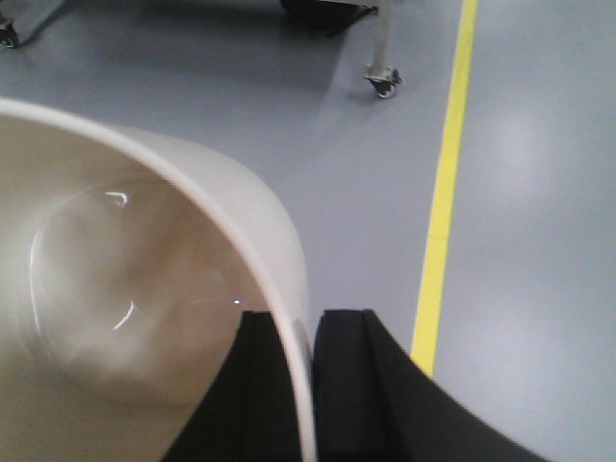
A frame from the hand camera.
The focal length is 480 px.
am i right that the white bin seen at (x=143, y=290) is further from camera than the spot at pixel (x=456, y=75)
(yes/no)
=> no
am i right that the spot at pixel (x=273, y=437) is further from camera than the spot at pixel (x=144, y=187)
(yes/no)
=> no
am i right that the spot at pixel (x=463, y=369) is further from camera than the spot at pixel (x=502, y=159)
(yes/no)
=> no
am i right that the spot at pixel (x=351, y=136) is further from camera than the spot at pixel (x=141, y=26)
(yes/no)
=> no
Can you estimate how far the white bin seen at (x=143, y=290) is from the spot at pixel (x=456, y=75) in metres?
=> around 1.74 m
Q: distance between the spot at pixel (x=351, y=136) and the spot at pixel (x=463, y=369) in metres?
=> around 0.79 m
